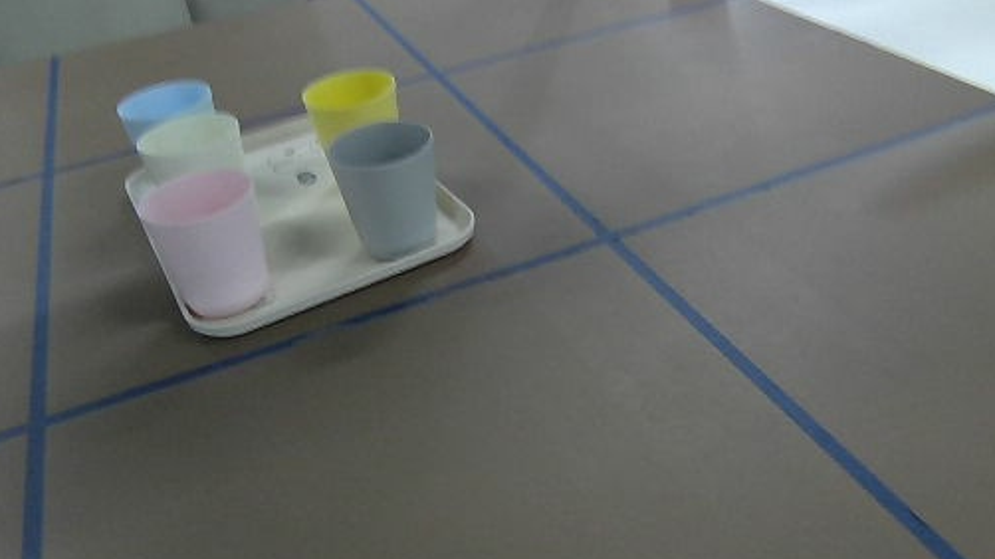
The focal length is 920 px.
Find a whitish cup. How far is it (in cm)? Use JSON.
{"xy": [201, 221], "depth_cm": 59.5}
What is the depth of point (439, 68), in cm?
101.1
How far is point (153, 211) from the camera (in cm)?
63.0
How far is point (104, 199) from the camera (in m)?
0.822
